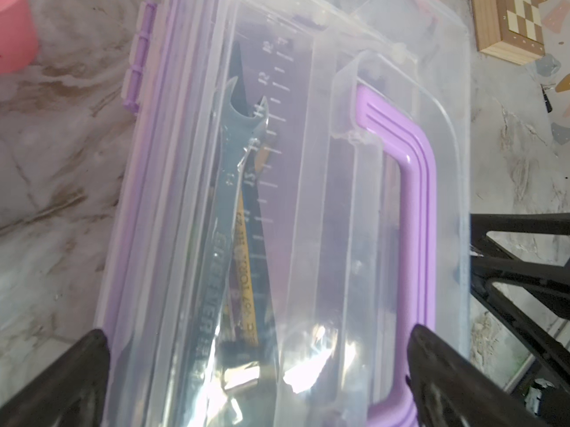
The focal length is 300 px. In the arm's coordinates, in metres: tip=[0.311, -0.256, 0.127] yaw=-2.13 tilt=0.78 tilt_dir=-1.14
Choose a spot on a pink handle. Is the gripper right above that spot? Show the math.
Pink handle: at (382, 121)
Going straight down, the gripper lands at: (177, 284)
Gap right in the image ≈ 0.049 m
Gap up in the image ≈ 0.073 m
Image right, in the arm's axes = (cos(yaw), sin(yaw)) = (cos(-2.13), sin(-2.13)) = (-0.531, -0.848)
Image up, in the arm's axes = (-sin(yaw), cos(yaw)) = (0.848, -0.531)
Move = gap right × image right + gap up × image up = 0.049 × (-0.531, -0.848) + 0.073 × (0.848, -0.531) = (0.036, -0.080) m
New position = tip + move = (0.311, -0.256) + (0.036, -0.080) = (0.347, -0.336) m
Distance to move = √(0.036² + (-0.080)²) = 0.088 m
Lined up (within 0.02 m)? 0.088 ≥ 0.02, so no
